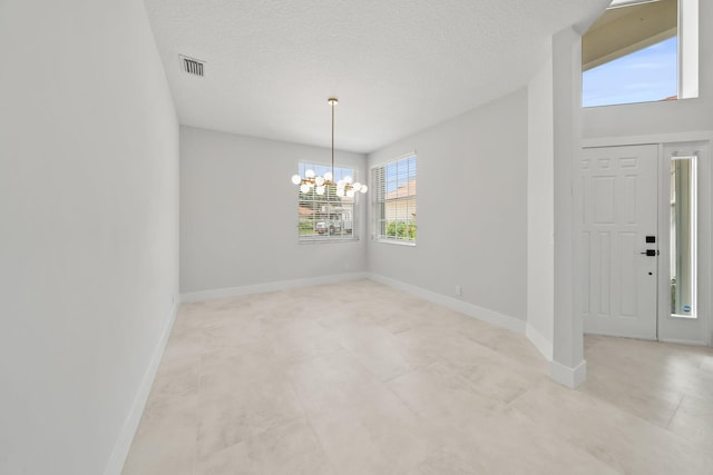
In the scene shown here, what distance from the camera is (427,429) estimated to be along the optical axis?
5.36 feet

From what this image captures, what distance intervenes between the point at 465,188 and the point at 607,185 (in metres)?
1.49

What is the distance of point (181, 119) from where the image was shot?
4.01m

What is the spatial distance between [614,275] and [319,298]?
3.86 metres

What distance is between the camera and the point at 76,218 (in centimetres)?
103

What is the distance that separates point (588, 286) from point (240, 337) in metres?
4.01

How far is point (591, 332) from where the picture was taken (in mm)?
3006

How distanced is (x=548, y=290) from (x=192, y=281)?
4833 mm

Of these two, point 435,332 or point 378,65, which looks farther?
point 435,332

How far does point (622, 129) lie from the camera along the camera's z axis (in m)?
2.88

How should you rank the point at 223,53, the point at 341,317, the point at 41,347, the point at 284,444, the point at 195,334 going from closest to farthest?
the point at 41,347, the point at 284,444, the point at 223,53, the point at 195,334, the point at 341,317

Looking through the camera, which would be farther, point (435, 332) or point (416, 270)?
point (416, 270)

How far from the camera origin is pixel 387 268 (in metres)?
5.40

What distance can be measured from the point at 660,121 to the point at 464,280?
8.75 ft

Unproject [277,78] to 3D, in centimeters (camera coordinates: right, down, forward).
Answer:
(-85, -172, 285)

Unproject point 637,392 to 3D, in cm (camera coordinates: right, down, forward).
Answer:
(210, 116, 198)

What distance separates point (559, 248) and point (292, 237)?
4.18 meters

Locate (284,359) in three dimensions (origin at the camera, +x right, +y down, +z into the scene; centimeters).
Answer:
(-68, 115, 249)

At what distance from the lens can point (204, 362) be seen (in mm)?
2439

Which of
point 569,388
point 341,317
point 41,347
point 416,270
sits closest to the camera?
point 41,347

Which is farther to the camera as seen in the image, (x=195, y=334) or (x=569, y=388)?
(x=195, y=334)

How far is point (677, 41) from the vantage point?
111 inches

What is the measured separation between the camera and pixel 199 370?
7.52 feet
